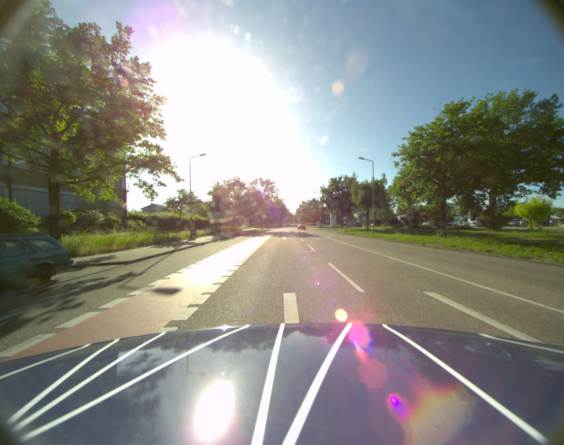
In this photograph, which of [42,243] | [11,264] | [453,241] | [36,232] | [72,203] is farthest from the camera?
[72,203]

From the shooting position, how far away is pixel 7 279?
4841mm

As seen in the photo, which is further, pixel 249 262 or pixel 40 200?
pixel 40 200

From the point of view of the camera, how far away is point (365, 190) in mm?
29209

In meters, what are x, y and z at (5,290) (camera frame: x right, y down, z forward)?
(-6.78, 1.60, 4.83)

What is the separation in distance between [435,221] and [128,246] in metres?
34.5

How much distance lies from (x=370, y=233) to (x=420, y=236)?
7.10 meters

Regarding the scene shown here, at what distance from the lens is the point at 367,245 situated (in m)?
14.6

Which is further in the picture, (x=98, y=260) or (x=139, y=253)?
(x=139, y=253)

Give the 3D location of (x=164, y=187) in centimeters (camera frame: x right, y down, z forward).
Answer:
(-837, -265, 1397)

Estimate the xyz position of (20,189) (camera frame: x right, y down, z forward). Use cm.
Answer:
(-2014, -267, 1518)

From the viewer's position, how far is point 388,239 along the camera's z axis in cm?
1787

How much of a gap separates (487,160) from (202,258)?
18893mm

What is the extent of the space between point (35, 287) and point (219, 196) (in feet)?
93.5

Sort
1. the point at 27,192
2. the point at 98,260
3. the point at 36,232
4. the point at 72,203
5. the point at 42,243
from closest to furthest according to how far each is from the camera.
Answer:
the point at 42,243 → the point at 98,260 → the point at 36,232 → the point at 27,192 → the point at 72,203

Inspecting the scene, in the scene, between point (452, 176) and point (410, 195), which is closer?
point (452, 176)

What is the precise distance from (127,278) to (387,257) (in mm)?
10500

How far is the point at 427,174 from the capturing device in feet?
43.9

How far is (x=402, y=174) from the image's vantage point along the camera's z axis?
1714 centimetres

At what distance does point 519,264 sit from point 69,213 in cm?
2709

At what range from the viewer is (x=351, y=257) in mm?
9299

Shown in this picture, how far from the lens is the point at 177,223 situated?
85.2ft

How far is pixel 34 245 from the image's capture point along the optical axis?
5.51 meters
